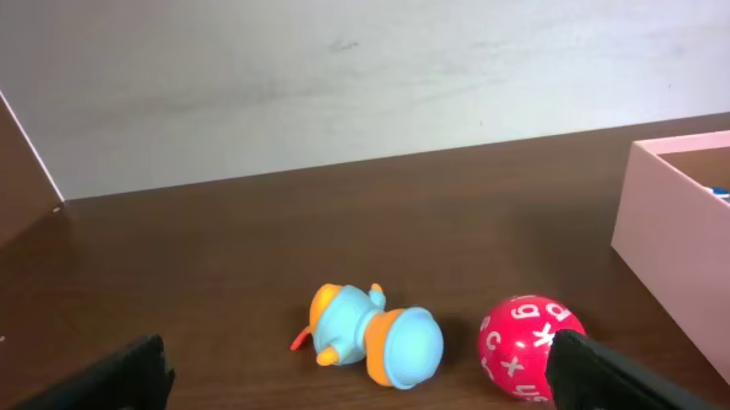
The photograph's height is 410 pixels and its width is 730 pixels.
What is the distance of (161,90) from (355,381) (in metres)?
0.511

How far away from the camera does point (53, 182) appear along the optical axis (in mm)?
656

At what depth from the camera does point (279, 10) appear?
0.532 metres

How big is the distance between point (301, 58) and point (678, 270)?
48.7 cm

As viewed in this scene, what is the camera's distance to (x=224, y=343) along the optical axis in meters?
0.332

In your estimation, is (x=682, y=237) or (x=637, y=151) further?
(x=637, y=151)

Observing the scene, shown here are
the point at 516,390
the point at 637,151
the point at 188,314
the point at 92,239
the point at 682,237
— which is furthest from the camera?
the point at 92,239

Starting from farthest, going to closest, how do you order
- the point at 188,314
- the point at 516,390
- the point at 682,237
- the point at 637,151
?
the point at 188,314
the point at 637,151
the point at 682,237
the point at 516,390

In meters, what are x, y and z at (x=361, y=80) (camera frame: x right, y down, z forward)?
(-0.005, -0.177, 0.571)

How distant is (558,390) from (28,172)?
78.2cm

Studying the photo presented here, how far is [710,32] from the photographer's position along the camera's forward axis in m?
0.533

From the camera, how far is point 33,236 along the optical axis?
57.0 centimetres

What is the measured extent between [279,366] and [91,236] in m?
0.398

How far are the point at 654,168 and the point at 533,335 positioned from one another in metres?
0.163

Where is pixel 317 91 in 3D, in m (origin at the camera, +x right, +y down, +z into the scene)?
(-0.069, -0.164, 0.579)

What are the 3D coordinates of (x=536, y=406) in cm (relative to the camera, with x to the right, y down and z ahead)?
(10.7, 12.6, 24.5)

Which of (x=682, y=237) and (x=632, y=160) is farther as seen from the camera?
(x=632, y=160)

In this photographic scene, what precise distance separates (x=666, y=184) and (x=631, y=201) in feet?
0.165

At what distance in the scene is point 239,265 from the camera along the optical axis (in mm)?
427

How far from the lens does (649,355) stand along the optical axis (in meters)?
0.264

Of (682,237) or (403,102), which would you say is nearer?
(682,237)

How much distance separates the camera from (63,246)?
529mm

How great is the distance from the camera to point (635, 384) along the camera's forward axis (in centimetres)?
6.6
